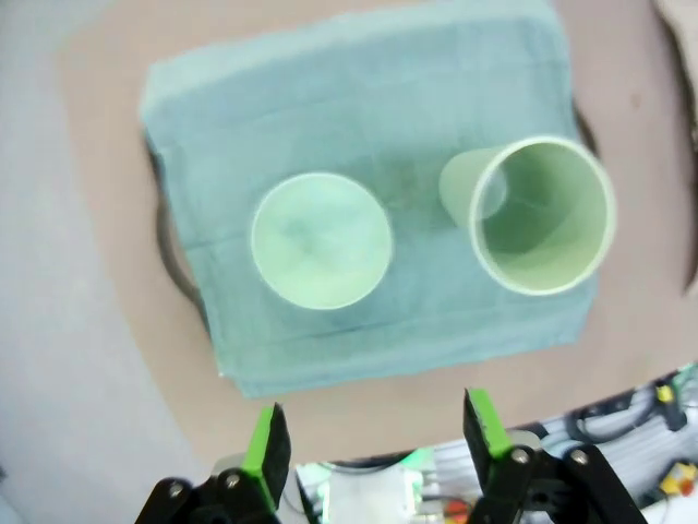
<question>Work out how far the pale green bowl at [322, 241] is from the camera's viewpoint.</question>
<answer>34.5 centimeters</answer>
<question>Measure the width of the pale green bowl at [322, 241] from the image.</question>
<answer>11.5 centimeters</answer>
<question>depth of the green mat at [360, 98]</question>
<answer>32.2 centimeters</answer>
